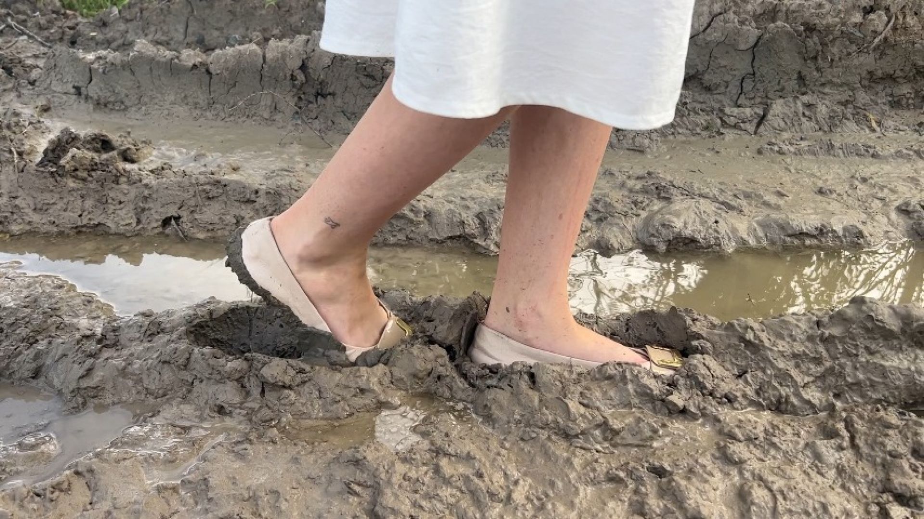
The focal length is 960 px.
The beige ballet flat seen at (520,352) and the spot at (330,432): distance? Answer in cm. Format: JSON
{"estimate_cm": 23.0}
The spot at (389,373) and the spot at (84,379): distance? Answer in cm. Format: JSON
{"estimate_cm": 34.9}
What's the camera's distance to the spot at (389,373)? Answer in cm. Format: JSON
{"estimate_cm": 109.8}
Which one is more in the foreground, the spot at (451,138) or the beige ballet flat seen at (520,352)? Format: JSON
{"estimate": "spot at (451,138)"}
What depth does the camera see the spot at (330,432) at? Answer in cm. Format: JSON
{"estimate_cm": 103.4}
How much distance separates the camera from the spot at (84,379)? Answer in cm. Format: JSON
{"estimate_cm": 109.9}
